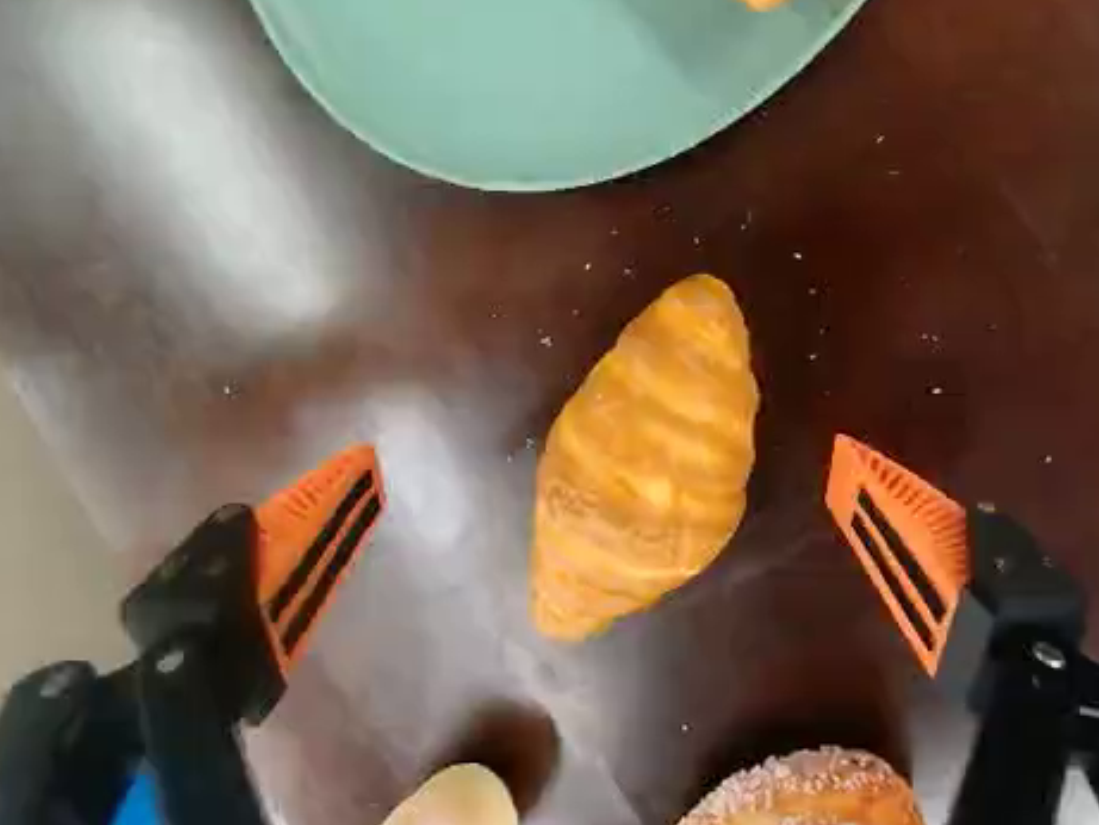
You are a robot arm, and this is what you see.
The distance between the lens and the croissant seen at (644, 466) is 17.0 cm.
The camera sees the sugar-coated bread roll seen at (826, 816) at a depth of 17.8 cm.
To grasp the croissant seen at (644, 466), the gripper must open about 6.6 cm.
